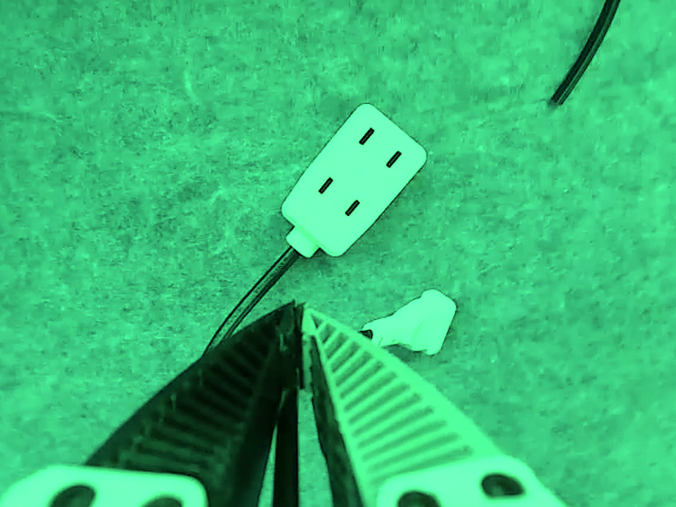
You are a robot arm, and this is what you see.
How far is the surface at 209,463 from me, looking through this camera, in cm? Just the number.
8.4

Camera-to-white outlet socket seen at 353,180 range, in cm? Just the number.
18.6

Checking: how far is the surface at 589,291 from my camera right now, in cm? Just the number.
22.8

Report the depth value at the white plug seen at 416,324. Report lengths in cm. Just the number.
21.3

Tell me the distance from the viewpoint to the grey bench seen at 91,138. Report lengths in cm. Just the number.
19.6

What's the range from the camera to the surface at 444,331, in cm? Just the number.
21.8

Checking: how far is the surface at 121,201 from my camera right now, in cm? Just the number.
20.3

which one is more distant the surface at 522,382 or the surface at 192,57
surface at 522,382

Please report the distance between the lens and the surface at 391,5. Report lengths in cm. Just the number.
19.5

